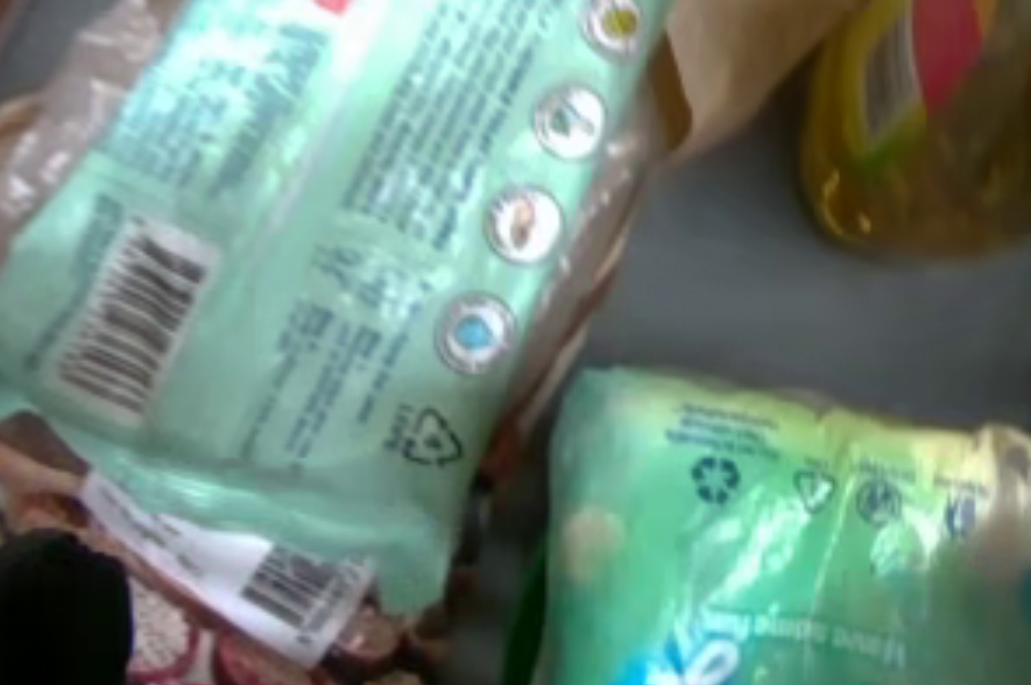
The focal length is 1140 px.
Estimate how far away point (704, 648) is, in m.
0.108
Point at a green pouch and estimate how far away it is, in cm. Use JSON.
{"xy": [277, 274], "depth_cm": 17.3}
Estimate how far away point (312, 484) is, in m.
0.170
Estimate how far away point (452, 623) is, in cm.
20.8
